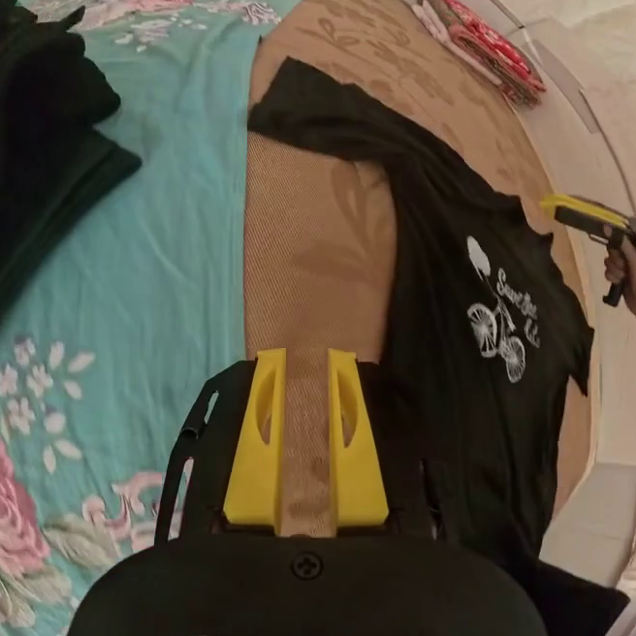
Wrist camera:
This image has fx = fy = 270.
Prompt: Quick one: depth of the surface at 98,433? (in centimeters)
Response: 11.5

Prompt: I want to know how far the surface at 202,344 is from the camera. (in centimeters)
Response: 15.4

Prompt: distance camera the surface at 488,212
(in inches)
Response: 12.6

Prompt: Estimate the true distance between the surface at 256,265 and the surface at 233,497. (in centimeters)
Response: 14.9

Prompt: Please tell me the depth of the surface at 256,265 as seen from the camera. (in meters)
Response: 0.181

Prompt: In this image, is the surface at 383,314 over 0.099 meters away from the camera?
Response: Yes.

